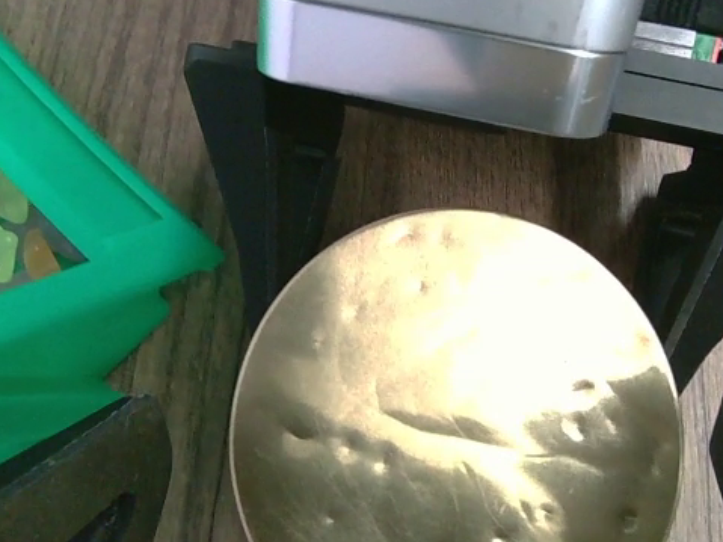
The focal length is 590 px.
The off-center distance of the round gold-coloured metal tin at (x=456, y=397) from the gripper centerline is 3 mm to the right.
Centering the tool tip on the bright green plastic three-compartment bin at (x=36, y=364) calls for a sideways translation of 94 mm to the left.
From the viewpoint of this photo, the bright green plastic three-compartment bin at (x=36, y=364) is 137 mm away.
